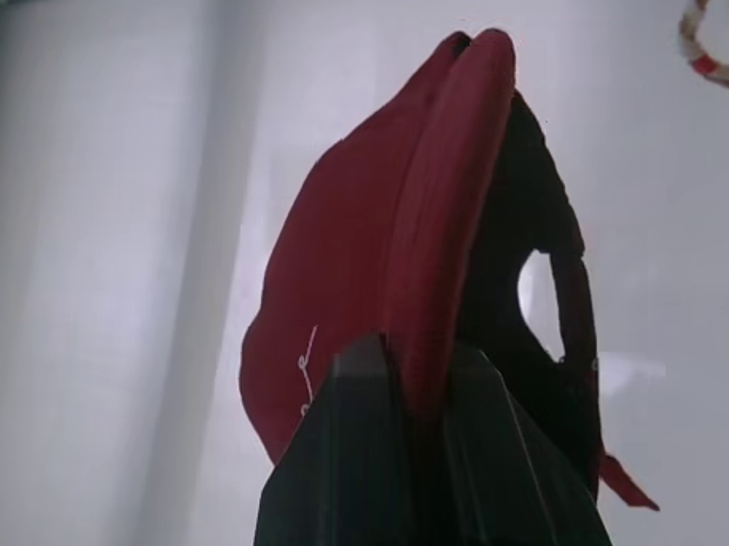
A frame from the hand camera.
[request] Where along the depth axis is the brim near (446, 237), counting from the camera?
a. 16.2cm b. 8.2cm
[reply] b.
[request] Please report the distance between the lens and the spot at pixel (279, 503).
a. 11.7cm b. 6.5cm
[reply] b.
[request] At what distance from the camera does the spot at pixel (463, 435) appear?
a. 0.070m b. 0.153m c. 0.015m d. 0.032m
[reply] a.
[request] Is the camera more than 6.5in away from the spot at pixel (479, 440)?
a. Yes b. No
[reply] b.
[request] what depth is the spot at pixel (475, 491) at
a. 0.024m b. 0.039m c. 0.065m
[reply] c.
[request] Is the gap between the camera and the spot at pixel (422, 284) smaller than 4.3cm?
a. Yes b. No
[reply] b.
